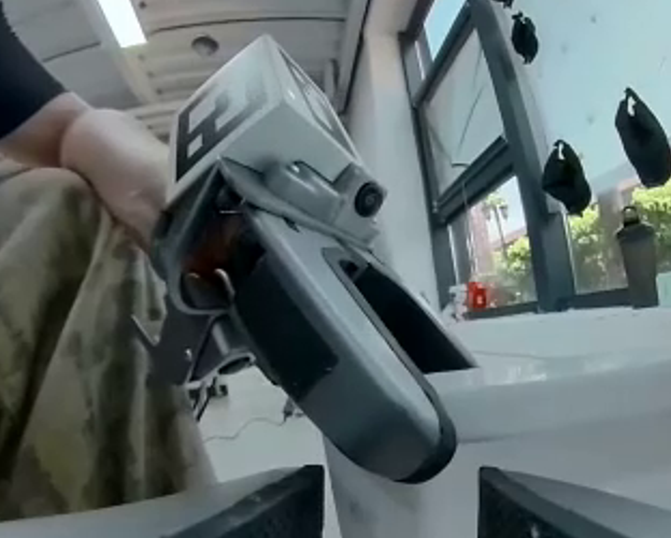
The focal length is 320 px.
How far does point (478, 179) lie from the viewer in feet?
4.599

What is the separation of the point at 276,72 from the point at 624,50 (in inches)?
42.94

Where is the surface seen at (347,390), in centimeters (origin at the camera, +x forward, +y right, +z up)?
(8.3, 0.3, -3.2)

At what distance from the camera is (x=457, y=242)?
1810mm

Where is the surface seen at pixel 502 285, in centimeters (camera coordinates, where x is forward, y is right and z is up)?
(137.6, 76.4, -6.3)

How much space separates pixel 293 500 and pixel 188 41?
3.380 m

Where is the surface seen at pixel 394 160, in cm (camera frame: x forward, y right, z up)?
(203.5, 36.0, 70.0)

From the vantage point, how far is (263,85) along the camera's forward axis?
13.2 centimetres

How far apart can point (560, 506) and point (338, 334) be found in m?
0.069

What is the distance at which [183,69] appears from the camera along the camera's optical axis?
2787 millimetres

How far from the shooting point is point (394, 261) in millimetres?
1933

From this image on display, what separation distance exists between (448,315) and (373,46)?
200.8 centimetres

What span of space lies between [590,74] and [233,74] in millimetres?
1147

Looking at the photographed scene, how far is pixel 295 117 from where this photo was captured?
0.126m

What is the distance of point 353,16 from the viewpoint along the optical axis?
220.3cm

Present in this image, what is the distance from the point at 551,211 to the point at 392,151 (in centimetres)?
126.1

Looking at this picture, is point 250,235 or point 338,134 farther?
point 338,134

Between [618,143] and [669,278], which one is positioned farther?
[618,143]

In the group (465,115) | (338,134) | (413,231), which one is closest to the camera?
(338,134)

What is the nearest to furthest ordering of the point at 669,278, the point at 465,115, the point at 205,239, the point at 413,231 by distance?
the point at 205,239, the point at 669,278, the point at 465,115, the point at 413,231

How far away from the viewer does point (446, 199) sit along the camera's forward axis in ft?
5.762

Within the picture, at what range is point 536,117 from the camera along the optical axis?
40.74 inches

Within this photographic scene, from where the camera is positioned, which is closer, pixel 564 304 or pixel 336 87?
pixel 564 304
